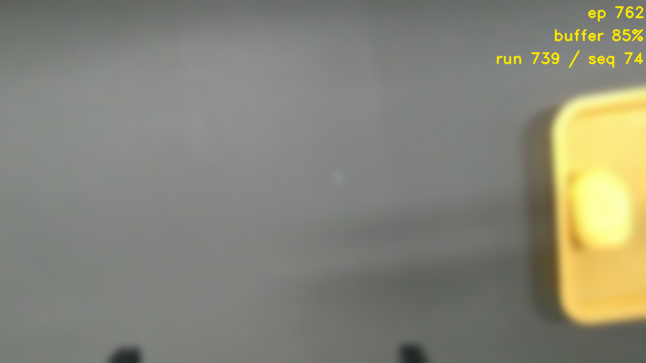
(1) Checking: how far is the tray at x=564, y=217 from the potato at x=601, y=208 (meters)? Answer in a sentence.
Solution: My estimate is 0.037 m.
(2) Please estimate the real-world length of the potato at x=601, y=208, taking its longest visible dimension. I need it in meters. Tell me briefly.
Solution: About 0.089 m.
